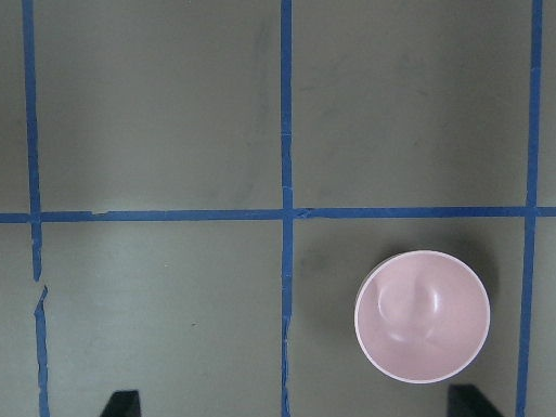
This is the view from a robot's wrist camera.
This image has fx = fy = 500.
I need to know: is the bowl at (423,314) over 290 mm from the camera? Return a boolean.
true
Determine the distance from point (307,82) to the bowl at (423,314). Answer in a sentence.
They're about 250 mm apart.
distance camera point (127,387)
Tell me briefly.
Roughly 489 mm.
